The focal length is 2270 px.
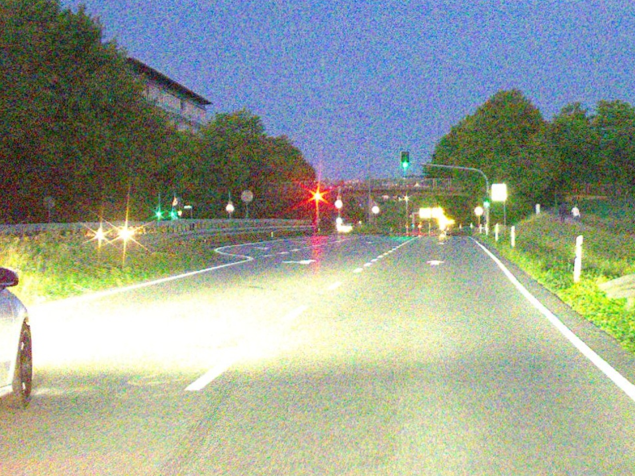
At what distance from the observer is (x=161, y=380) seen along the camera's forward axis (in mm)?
19565

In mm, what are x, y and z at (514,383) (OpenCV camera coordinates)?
(1700, 1249, 19549)

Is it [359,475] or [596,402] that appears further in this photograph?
[596,402]

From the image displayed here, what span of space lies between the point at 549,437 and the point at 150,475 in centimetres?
322

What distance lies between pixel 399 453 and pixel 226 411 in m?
2.91

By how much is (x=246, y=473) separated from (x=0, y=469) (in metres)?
1.40

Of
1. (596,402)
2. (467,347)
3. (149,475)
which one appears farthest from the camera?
(467,347)

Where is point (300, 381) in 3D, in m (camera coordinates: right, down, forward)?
(-0.15, 1.23, 19.57)

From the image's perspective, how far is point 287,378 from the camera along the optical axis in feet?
64.8

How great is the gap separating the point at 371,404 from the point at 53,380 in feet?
11.2

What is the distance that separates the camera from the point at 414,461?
13619 mm

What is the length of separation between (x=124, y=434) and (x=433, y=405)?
126 inches

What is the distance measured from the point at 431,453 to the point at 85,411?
3561 mm

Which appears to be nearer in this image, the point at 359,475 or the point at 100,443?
the point at 359,475

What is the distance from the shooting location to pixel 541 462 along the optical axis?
13.6 m

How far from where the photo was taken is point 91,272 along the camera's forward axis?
43.0 metres

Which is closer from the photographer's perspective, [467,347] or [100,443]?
[100,443]

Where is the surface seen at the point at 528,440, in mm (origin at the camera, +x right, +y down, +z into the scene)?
(1371, 1311, 14755)

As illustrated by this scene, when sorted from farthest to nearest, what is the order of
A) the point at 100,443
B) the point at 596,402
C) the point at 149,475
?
the point at 596,402
the point at 100,443
the point at 149,475

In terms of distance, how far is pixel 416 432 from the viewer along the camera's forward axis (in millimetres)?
15255

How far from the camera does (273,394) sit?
18.1m

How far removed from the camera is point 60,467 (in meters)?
13.2

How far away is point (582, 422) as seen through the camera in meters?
16.0
